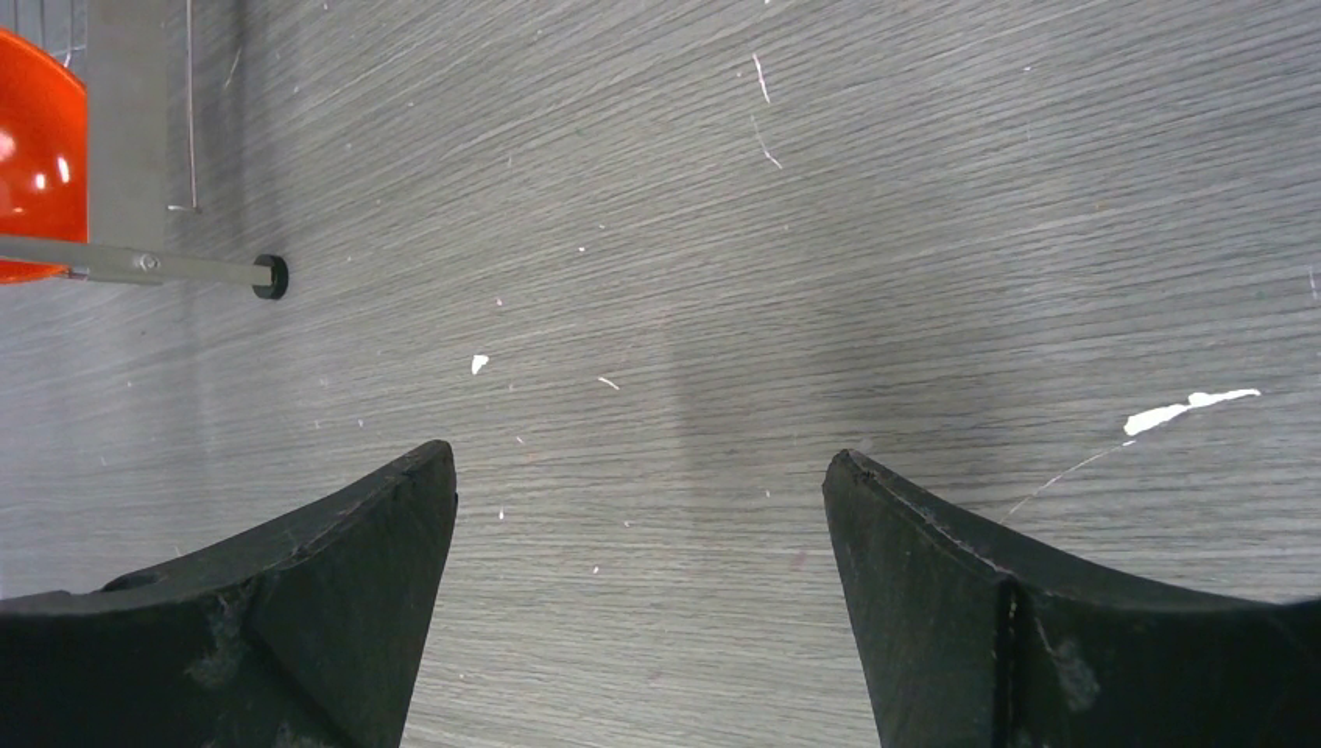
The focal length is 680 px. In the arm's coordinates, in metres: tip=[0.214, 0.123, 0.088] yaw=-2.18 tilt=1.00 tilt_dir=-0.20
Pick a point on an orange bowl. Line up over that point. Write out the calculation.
Orange bowl: pixel (42, 94)
Going straight down, the gripper lands at: (770, 439)
Gap right in the image ≈ -0.308 m
Gap up in the image ≈ 0.147 m
Image right, in the arm's axes = (cos(yaw), sin(yaw)) = (cos(-2.18), sin(-2.18)) = (-0.572, -0.820)
Image up, in the arm's axes = (-sin(yaw), cos(yaw)) = (0.820, -0.572)
Move = gap right · image right + gap up · image up = -0.308 · (-0.572, -0.820) + 0.147 · (0.820, -0.572) = (0.297, 0.168) m
Target = tip + move = (0.214, 0.123) + (0.297, 0.168) = (0.511, 0.291) m
Length of the move = √(0.297² + 0.168²) = 0.341 m
Lined up before the move (within 0.02 m)? 0.341 ≥ 0.02, so no
